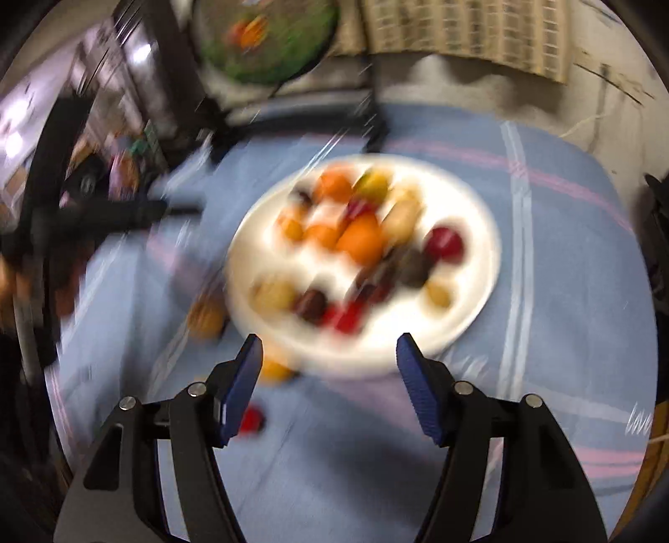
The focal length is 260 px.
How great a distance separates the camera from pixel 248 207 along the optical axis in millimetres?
342

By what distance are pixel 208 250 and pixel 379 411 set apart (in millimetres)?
277

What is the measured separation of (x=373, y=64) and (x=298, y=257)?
11.84 inches

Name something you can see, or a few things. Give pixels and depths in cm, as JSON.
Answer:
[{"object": "plate", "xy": [472, 317], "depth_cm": 15.8}, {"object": "small red fruit", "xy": [250, 420], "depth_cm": 16.6}]

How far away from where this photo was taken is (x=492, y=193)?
0.840 ft

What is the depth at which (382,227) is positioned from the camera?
0.709 ft

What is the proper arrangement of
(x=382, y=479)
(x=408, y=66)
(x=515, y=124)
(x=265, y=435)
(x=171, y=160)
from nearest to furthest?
(x=382, y=479), (x=265, y=435), (x=515, y=124), (x=408, y=66), (x=171, y=160)

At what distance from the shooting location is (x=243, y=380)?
87 millimetres

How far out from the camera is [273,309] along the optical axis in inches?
7.85

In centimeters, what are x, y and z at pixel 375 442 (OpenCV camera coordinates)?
(3.2, 12.4, 15.5)

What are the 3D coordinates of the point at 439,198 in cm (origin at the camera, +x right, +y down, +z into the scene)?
(11.9, -8.2, 25.8)

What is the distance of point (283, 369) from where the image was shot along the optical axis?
7.36 inches

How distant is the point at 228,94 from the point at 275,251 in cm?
143.5

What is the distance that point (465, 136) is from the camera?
335 millimetres

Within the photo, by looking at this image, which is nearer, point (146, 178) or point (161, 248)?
point (161, 248)

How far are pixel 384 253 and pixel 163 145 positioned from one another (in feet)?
6.470

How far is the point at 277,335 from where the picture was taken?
0.183 m

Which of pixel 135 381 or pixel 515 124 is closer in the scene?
pixel 135 381
